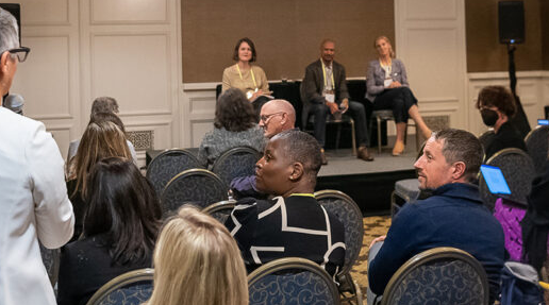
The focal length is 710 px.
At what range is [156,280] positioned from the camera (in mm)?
1471

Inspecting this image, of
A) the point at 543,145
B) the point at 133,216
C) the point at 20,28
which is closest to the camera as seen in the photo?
the point at 133,216

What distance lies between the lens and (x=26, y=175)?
67.1 inches

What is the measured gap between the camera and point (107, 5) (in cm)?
963

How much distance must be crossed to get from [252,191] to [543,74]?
9.18 metres

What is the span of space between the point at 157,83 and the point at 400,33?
3.69m

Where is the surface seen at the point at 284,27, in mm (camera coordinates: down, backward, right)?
(-1813, -10166, 145)

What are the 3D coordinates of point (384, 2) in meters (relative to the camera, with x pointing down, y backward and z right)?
(-2.25, -10.52, 1.65)

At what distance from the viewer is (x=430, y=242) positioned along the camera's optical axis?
253cm

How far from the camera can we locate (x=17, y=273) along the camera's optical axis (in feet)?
5.65

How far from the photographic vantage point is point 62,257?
7.85ft

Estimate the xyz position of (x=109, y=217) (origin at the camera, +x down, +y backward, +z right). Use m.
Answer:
(0.21, -2.41, -0.55)

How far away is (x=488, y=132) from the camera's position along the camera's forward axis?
19.8ft

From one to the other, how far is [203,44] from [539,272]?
22.6ft

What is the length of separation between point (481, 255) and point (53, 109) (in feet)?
26.3

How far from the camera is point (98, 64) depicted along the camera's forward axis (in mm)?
9702

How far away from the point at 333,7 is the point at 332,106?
2637 millimetres

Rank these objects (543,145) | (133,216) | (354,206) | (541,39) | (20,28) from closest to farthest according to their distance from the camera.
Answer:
(133,216) < (354,206) < (543,145) < (20,28) < (541,39)

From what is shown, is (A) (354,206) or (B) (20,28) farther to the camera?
(B) (20,28)

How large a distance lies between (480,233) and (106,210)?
1312mm

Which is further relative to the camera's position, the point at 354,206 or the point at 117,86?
the point at 117,86

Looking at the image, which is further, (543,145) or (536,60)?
(536,60)

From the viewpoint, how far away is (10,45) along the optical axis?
177 centimetres
